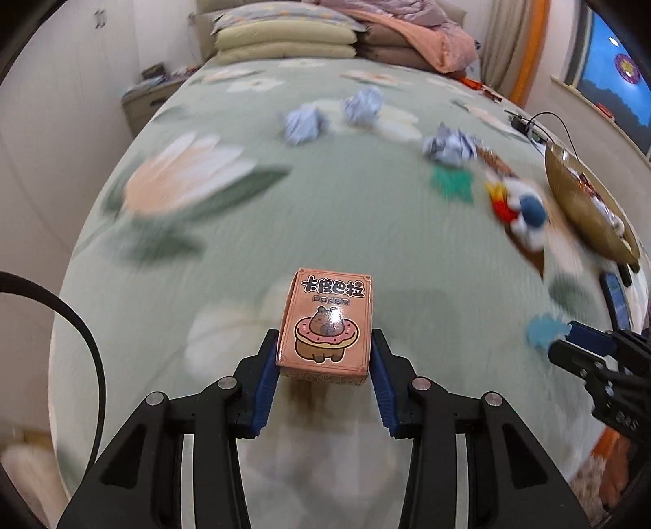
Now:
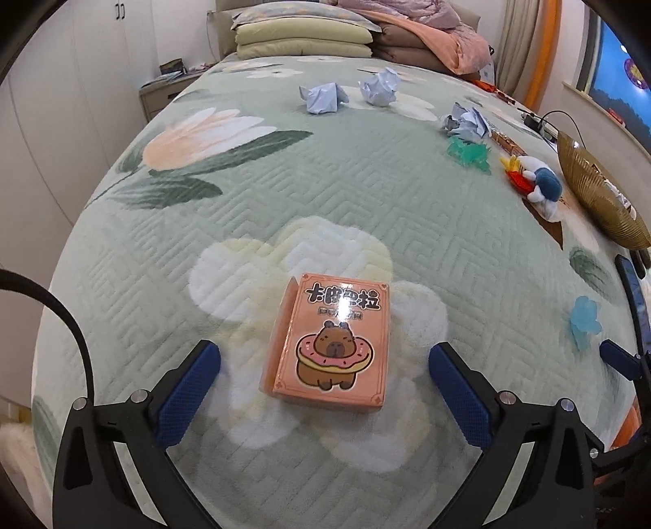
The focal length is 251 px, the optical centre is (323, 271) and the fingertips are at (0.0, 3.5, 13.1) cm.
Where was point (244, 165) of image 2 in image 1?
[226, 212]
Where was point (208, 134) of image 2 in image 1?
[188, 171]
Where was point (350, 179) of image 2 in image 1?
[331, 227]
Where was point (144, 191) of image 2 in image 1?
[130, 243]
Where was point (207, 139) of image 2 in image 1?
[187, 178]
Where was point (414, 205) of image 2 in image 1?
[393, 256]
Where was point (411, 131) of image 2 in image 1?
[393, 158]
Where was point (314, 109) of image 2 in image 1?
[293, 138]
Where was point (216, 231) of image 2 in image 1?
[203, 296]
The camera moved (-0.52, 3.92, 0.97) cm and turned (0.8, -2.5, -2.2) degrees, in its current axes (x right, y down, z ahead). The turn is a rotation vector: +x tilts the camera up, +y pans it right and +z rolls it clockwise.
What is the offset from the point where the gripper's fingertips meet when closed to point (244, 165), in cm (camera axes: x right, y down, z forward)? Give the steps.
In image 1: (226, 212)
Lens distortion: too large to triangulate
Estimated depth ≈ 18.0 cm
Right of the camera ≈ -6.3 cm
Down from the camera ≈ -8.5 cm
From the fingertips = (right, down, depth) - fingertips = (-6.3, -8.5, 18.0) - (0.0, 3.5, 13.1) = (-6.3, -12.0, 4.9) cm
If I closed now, would that point be between the fingertips? no
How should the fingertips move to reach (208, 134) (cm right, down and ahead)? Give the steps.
In image 1: (188, 171)
Lens distortion: too large to triangulate
Estimated depth ≈ 22.0 cm
Right of the camera ≈ -12.3 cm
Down from the camera ≈ -14.7 cm
From the fingertips = (right, down, depth) - fingertips = (-12.3, -14.7, 22.0) - (0.0, 3.5, 13.1) = (-12.3, -18.2, 8.9) cm
If I closed now, would that point be between the fingertips? no
